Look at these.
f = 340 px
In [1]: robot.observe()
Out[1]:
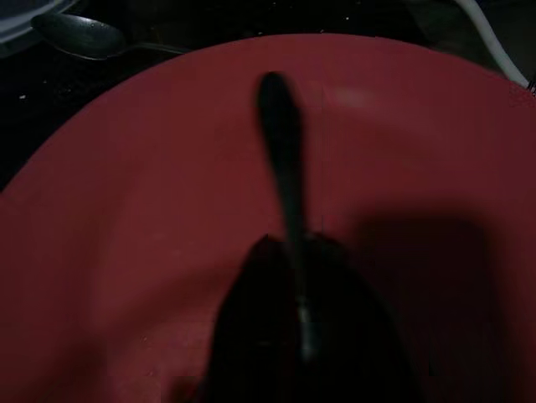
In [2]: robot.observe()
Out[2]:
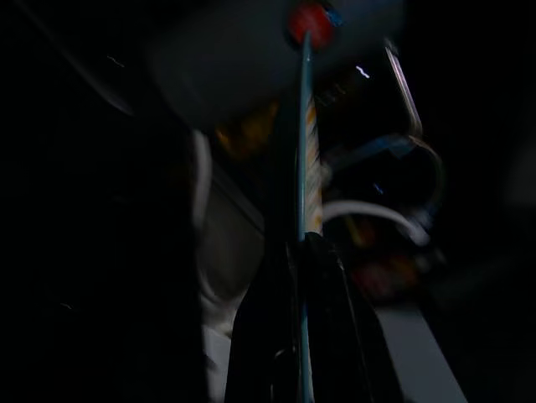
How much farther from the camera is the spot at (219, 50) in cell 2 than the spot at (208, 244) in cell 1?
212 millimetres.
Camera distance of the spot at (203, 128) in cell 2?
402 millimetres.
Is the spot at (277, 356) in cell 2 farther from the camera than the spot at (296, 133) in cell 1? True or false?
False.
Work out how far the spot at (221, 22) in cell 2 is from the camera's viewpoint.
322 millimetres.
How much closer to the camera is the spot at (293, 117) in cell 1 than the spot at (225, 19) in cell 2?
196 millimetres.
